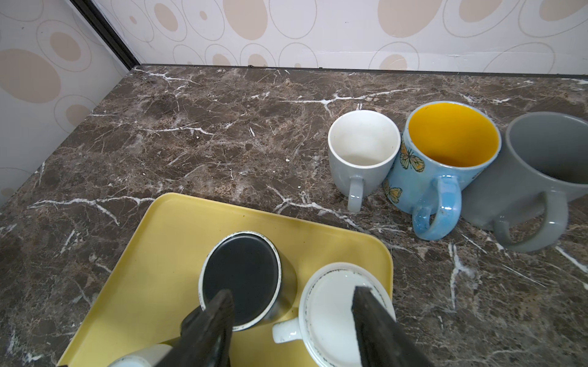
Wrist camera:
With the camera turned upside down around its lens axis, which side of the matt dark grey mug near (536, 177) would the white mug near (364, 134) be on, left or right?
Right

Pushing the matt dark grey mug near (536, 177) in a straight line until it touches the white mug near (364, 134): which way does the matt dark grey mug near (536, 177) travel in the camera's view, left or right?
Left

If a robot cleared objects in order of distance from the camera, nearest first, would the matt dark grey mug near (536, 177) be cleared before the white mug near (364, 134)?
Yes

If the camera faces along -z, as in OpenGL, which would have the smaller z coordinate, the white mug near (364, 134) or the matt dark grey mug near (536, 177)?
The white mug

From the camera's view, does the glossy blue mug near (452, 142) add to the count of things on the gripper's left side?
No

